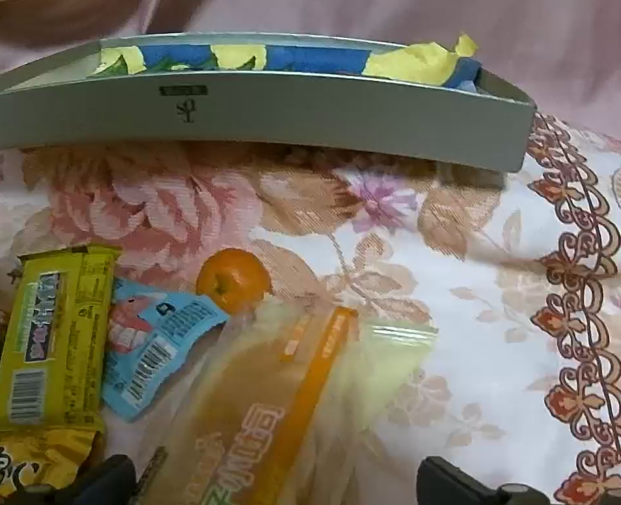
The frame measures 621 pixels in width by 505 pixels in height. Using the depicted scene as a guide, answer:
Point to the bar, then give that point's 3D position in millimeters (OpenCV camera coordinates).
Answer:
[58, 337], at (-112, 34, 190)

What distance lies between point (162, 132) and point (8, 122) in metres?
0.095

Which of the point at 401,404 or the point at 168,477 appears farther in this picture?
the point at 401,404

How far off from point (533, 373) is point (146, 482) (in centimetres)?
17.8

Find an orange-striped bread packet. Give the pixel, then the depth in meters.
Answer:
(254, 447), 0.120 meters

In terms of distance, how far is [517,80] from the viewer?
51.6 cm

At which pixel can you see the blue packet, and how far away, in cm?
[150,349], 19.0 cm

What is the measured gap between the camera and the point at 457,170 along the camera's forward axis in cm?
24.3

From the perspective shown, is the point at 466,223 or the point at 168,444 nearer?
the point at 168,444

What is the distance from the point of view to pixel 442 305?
9.41 inches

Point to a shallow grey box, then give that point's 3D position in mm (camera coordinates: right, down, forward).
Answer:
[234, 114], at (-34, -65, 217)

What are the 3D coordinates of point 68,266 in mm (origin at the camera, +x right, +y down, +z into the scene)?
(-121, 3, 221)

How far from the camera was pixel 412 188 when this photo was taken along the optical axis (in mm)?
243

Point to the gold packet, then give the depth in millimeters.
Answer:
[26, 467], 143 millimeters

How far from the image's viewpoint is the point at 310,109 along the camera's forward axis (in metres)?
0.213

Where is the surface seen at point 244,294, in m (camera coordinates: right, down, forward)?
(-0.029, 0.019, 0.212)

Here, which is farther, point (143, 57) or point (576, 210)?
point (143, 57)

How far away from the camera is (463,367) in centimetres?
20.9

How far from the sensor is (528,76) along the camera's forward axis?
511 millimetres

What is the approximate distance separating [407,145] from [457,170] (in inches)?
1.56

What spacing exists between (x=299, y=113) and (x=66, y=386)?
15.6 cm

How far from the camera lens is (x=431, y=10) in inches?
18.54
